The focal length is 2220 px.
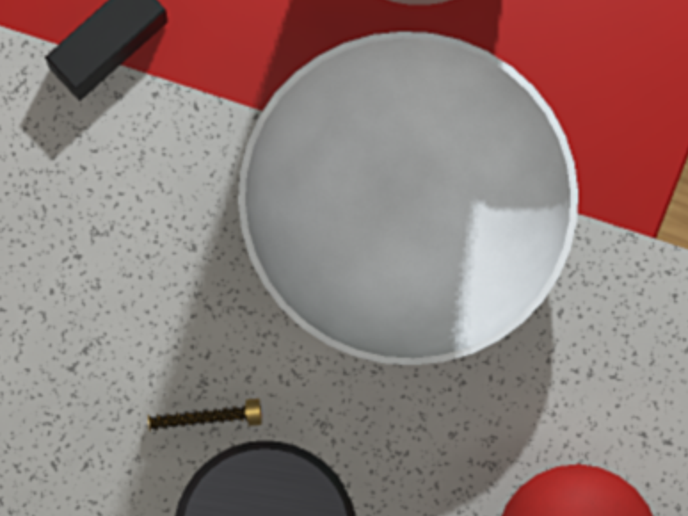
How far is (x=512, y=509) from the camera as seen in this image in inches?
37.41

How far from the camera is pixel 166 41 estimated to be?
102.5cm

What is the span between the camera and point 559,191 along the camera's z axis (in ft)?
3.232

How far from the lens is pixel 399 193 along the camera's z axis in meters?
1.012

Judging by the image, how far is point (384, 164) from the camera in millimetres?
1014

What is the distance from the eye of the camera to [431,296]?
100.4 cm

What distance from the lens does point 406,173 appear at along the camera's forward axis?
1.014 m

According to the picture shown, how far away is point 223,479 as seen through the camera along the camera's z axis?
0.882 metres

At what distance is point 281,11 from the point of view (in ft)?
3.377

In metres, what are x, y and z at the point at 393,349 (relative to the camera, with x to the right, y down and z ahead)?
(0.022, 0.040, 0.976)
